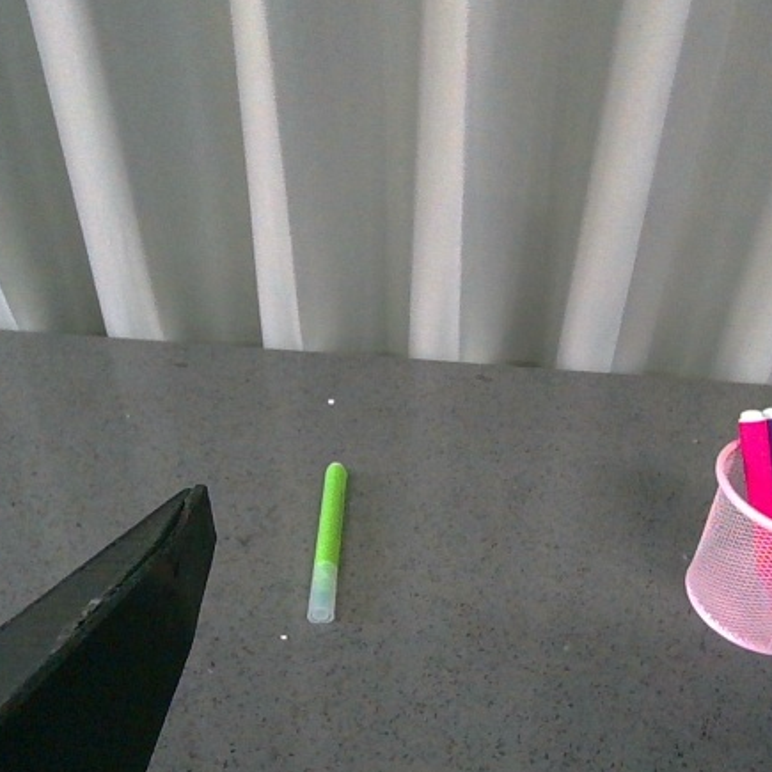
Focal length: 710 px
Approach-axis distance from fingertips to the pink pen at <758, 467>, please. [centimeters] Estimated 22.6 cm.
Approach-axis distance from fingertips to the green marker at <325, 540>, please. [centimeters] Estimated 26.5 cm.
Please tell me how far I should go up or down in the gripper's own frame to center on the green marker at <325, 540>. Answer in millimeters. Go 257 mm down.
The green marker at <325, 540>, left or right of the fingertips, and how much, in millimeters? Close to 74 mm to the left.
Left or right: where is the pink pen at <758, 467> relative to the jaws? For the pink pen at <758, 467>, it's right.
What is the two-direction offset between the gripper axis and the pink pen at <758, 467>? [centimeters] Shift 17.1 cm to the right and 16.7 cm down.
